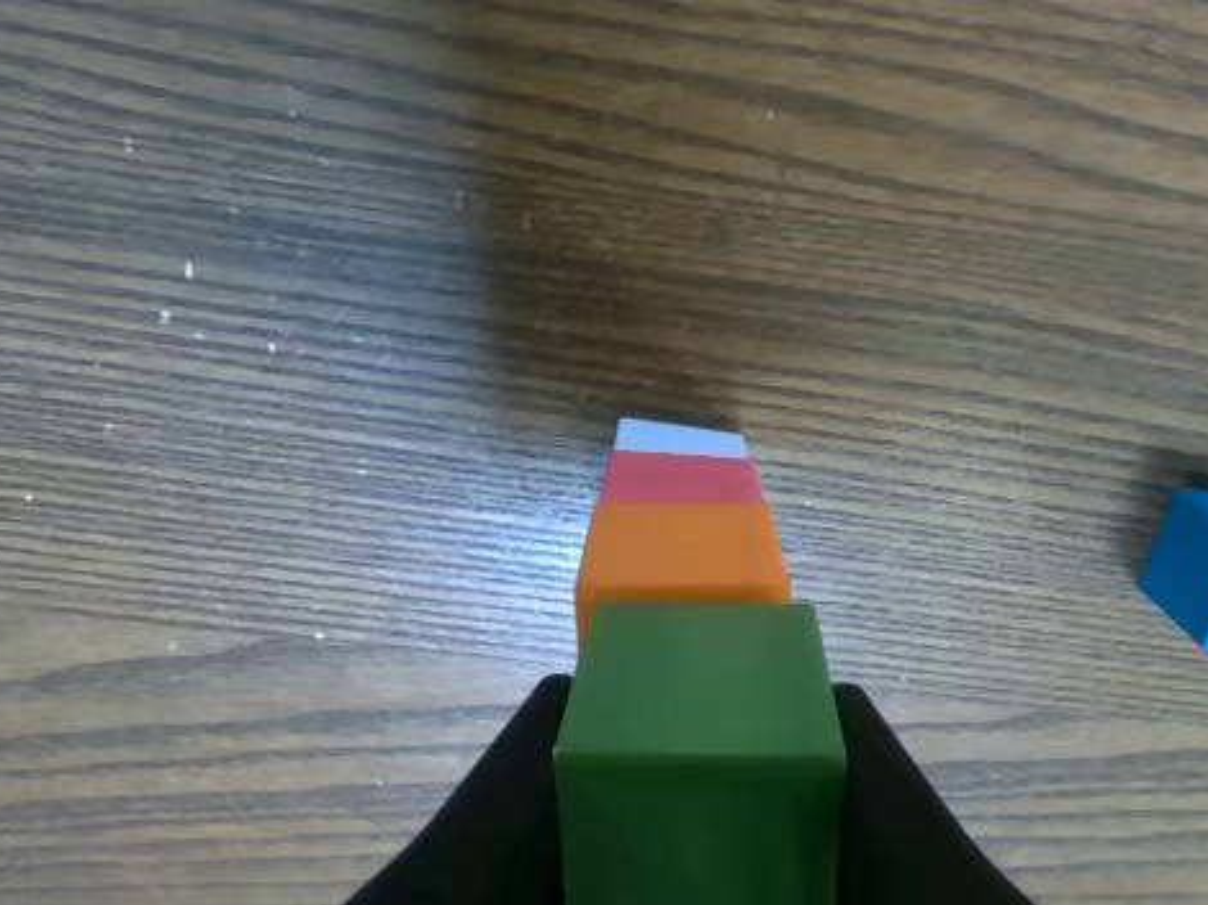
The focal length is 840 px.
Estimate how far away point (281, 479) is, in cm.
17.6
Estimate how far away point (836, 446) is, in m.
0.178
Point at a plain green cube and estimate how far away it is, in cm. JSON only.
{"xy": [702, 757], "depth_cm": 7.7}
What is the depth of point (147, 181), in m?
0.156
